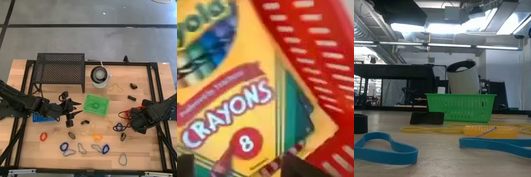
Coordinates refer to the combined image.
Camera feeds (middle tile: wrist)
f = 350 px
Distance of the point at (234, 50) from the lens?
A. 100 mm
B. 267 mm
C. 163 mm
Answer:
C
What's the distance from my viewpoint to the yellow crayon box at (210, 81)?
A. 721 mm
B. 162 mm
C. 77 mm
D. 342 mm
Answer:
B
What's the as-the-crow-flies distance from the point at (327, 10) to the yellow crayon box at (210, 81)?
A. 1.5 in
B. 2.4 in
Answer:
B
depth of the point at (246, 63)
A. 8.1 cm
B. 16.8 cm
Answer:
B
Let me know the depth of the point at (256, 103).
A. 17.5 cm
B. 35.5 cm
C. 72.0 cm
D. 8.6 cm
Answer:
A
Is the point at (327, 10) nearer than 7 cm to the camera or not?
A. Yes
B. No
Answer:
B
